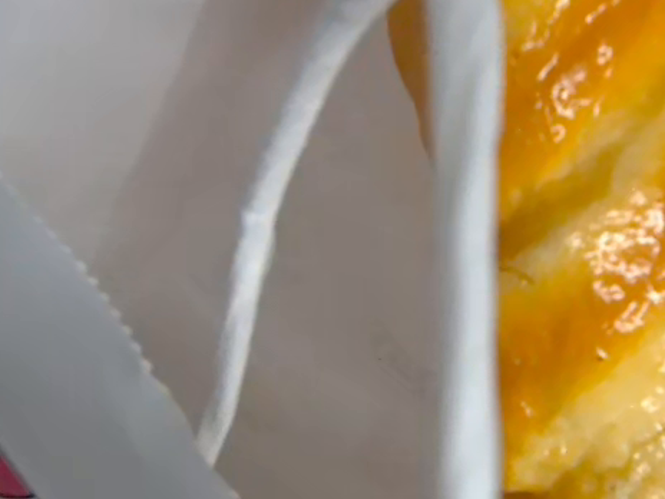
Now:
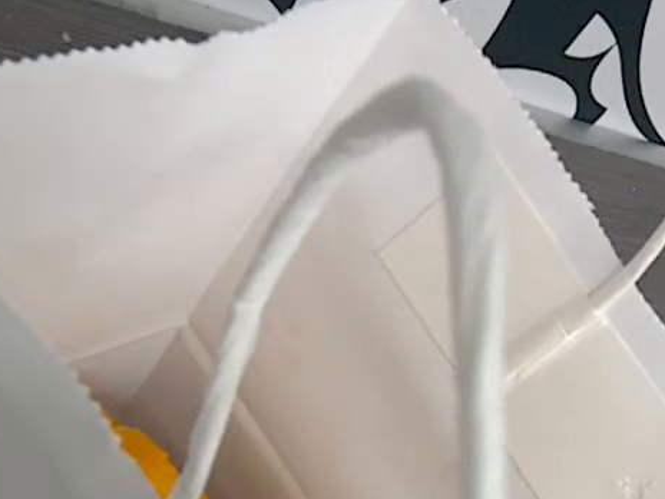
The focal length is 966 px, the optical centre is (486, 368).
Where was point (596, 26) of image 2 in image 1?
hidden
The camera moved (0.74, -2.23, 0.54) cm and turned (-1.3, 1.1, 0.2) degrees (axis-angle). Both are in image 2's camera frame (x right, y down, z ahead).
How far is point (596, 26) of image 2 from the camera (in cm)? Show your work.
Same point in image 1: hidden, so can't triangulate
Depth ≈ 60.8 cm
